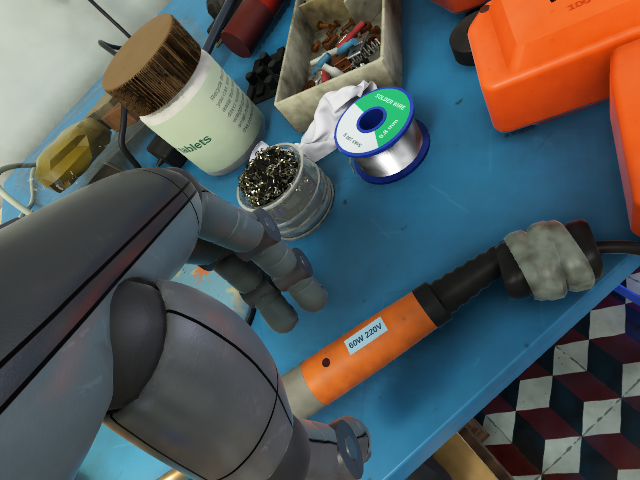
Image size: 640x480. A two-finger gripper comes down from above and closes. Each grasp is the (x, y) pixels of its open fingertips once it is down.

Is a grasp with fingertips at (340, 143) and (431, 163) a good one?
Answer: Yes

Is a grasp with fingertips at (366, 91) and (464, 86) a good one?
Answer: No

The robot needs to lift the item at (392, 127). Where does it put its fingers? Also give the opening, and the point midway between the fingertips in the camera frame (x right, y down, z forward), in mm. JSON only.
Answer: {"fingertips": [[339, 176], [437, 110]], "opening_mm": 78, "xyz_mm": [45, -65, 279]}

